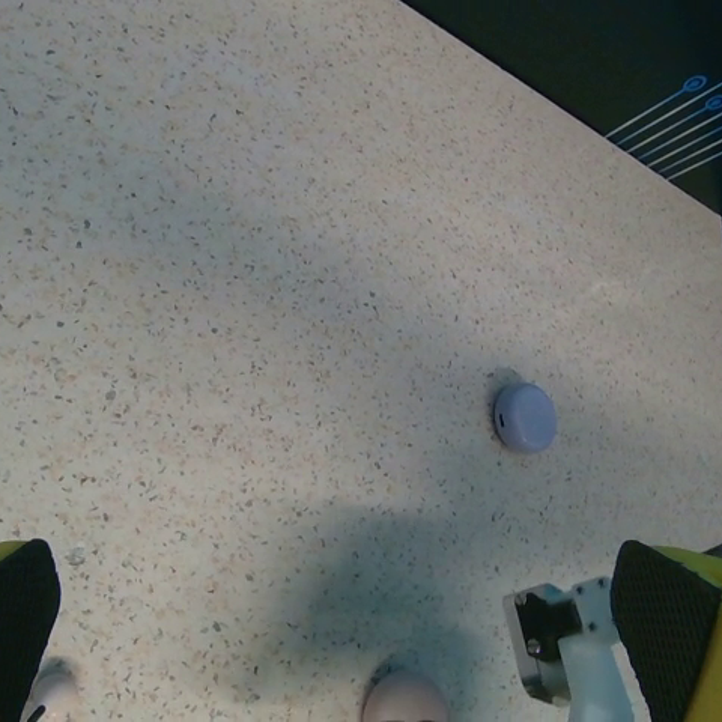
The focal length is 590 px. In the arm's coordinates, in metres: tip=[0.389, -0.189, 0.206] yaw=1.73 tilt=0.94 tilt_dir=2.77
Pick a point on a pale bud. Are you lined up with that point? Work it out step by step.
Pale bud: at (48, 691)
Where the gripper would land if lowered vertically: (78, 549)
Error right in the image: about -0.006 m
Error up in the image: about -0.053 m
Image right, in the arm's axes = (cos(yaw), sin(yaw)) = (cos(1.73), sin(1.73)) = (-0.159, 0.987)
Image up, in the arm's axes = (-sin(yaw), cos(yaw)) = (-0.987, -0.159)
Move = error right * image right + error up * image up = -0.006 * (-0.159, 0.987) + (-0.053) * (-0.987, -0.159) = (0.053, 0.003) m
Goal = tip + move = (0.389, -0.189) + (0.053, 0.003) = (0.442, -0.186) m
Distance to move = sqrt(0.053^2 + 0.003^2) = 0.053 m
Lined up (within 0.02 m)? 0.053 >= 0.02, so no
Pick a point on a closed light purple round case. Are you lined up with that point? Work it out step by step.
Closed light purple round case: at (522, 417)
Where the gripper would land if lowered vertically: (78, 549)
Error right in the image: about 0.264 m
Error up in the image: about 0.083 m
Image right, in the arm's axes = (cos(yaw), sin(yaw)) = (cos(1.73), sin(1.73)) = (-0.159, 0.987)
Image up, in the arm's axes = (-sin(yaw), cos(yaw)) = (-0.987, -0.159)
Move = error right * image right + error up * image up = 0.264 * (-0.159, 0.987) + 0.083 * (-0.987, -0.159) = (-0.124, 0.247) m
Goal = tip + move = (0.389, -0.189) + (-0.124, 0.247) = (0.265, 0.058) m
Distance to move = sqrt((-0.124)^2 + 0.247^2) = 0.276 m
Lined up (within 0.02 m)? 0.276 >= 0.02, so no
